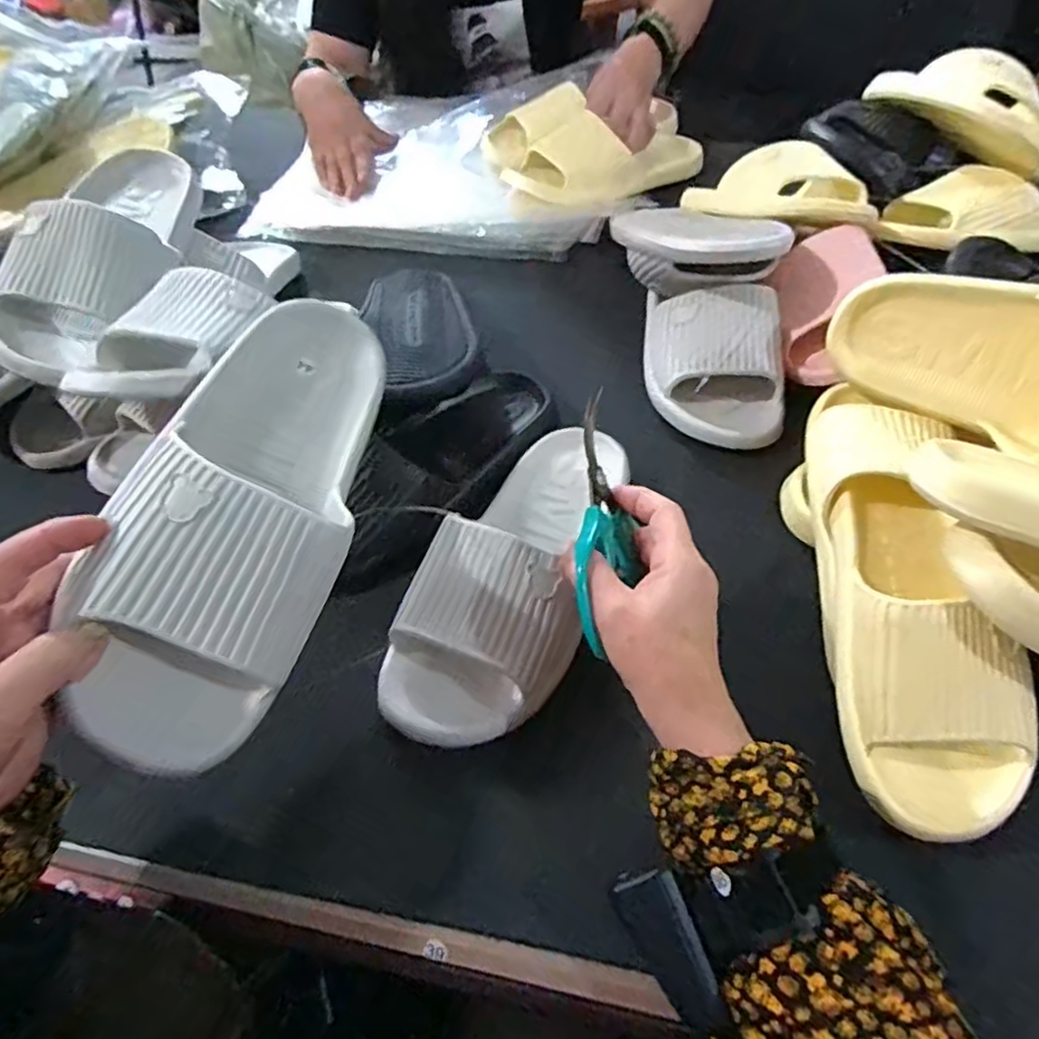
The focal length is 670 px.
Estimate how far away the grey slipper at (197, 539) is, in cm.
34.9
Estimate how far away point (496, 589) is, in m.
0.416
